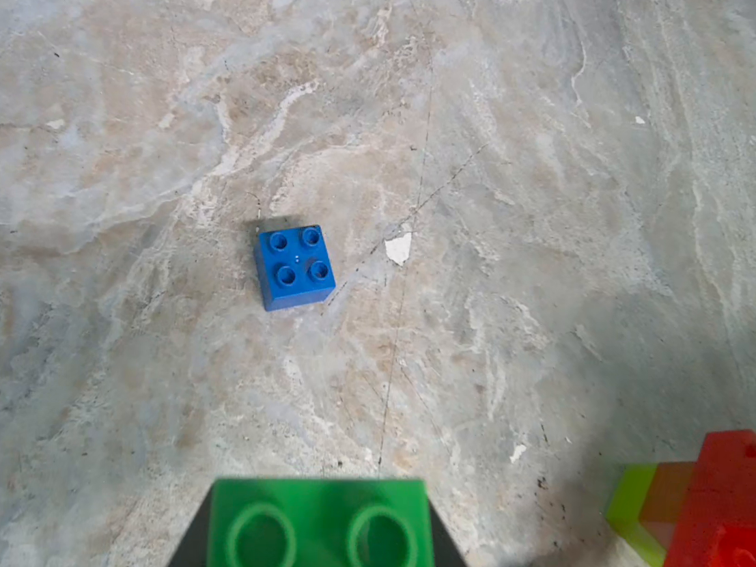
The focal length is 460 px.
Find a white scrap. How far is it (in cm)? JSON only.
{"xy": [395, 246], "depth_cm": 26.1}
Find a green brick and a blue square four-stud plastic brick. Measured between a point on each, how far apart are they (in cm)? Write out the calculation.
Green brick: at (317, 550), depth ≈ 6.3 cm
Blue square four-stud plastic brick: at (295, 271), depth ≈ 21.8 cm
Difference in the image plane ≈ 2.6 cm
Depth difference = 21.8 − 6.3 = 15.5 cm
Straight-line distance = √(difference in the image plane² + depth difference²) = √(2.6² + 15.5²) = 15.7 cm
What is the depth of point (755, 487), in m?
0.177
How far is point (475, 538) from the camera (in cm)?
21.1
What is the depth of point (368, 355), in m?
0.232
